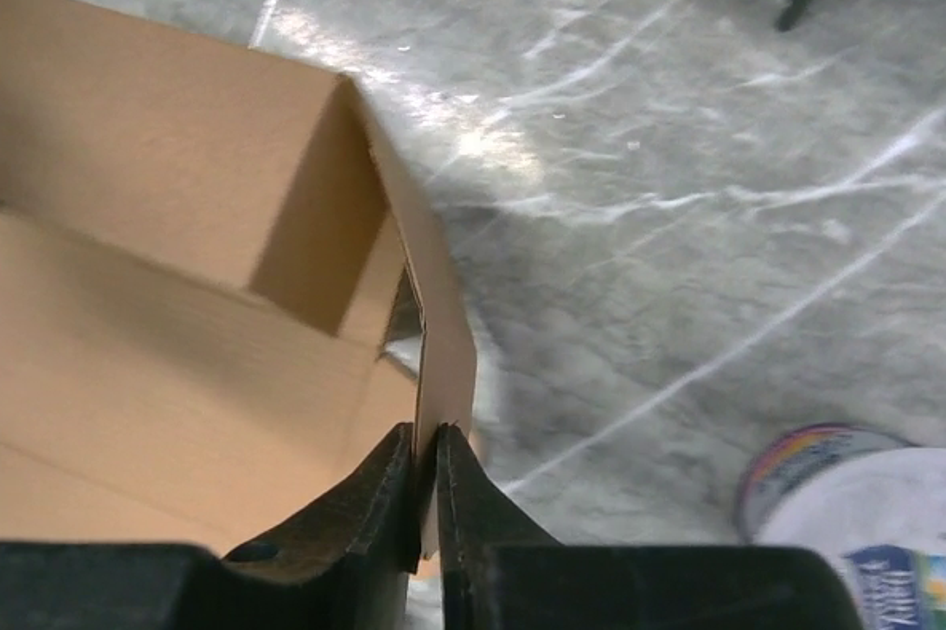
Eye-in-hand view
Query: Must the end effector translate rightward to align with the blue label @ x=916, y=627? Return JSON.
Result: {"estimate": true}
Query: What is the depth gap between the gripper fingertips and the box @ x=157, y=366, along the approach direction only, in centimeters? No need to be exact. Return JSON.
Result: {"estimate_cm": 7}
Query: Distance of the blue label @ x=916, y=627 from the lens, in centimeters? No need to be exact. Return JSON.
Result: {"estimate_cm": 3}
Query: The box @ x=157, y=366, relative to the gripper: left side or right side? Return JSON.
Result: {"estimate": "left"}
